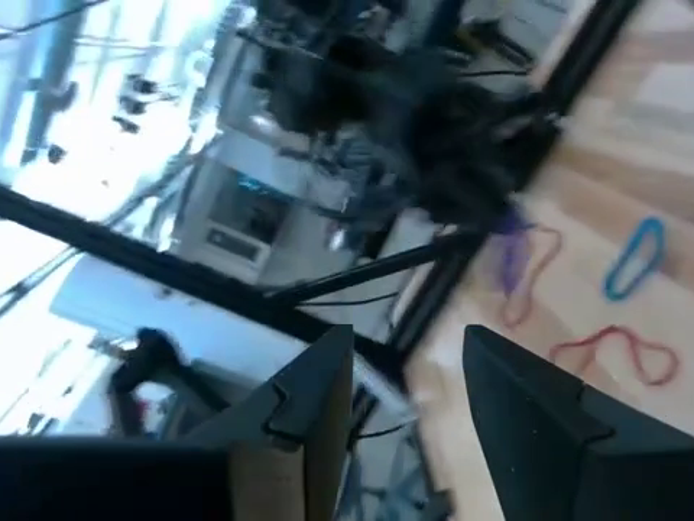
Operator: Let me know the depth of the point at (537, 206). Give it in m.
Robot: ~0.563 metres
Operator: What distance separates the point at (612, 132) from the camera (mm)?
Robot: ~487 millimetres
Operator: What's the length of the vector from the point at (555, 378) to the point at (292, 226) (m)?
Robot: ~4.677 metres
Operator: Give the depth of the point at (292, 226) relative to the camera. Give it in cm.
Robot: ~470.4 centimetres
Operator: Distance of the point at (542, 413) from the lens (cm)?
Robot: ~6.6 centimetres
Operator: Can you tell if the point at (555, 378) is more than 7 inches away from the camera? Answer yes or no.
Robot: no
